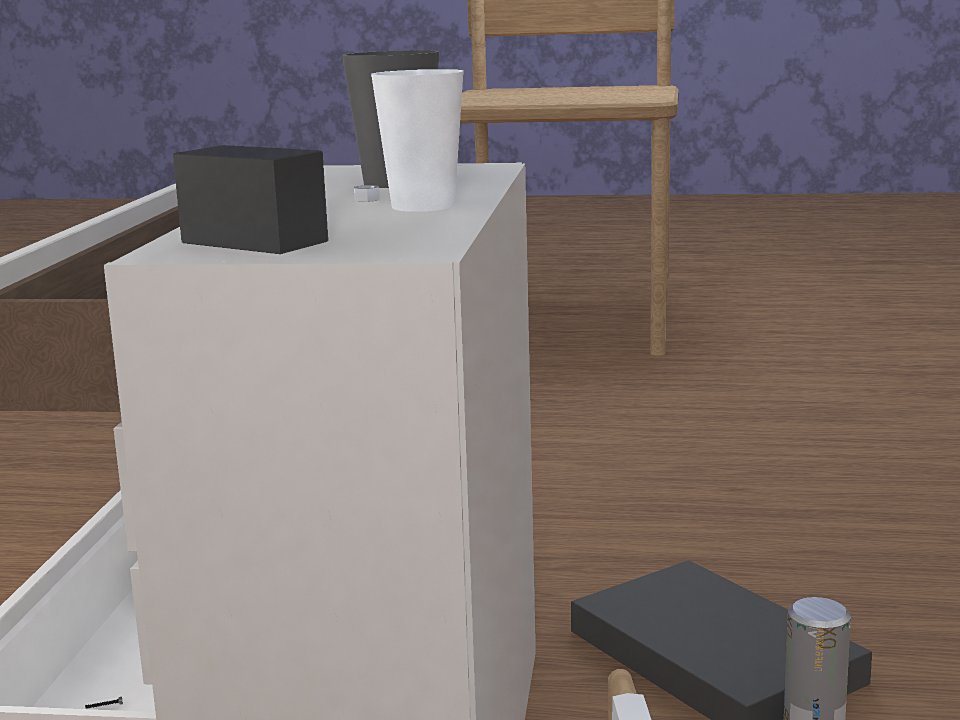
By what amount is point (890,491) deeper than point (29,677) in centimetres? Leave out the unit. 66.8
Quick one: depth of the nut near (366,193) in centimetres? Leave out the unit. 98.9
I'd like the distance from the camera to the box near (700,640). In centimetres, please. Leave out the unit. 125.9
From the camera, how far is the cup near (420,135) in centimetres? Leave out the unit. 91.9
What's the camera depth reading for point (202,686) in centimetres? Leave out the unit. 85.9
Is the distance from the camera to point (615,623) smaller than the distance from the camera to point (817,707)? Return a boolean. False
